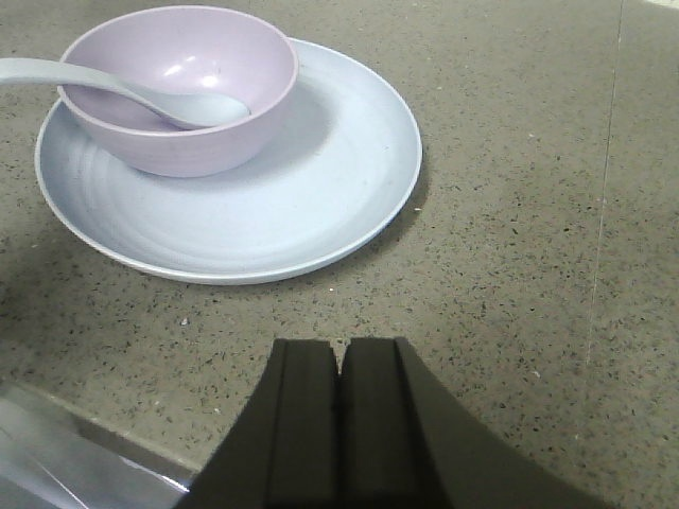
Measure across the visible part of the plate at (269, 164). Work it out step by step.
Real size ≈ 20.8 cm
Endpoints: (60, 219), (416, 126)
Apparent size = √((416 - 60)² + (219 - 126)²) = 368 px
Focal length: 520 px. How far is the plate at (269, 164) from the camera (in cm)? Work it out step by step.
Depth = focal length × real size / apparent size = 520 × 20.8 / 368 = 29.4 cm
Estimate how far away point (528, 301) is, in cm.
28.8
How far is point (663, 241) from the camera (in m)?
0.33
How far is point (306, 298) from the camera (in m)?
0.28
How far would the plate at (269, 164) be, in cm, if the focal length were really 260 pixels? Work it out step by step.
Depth = focal length × real size / apparent size = 260 × 20.8 / 368 = 14.7 cm
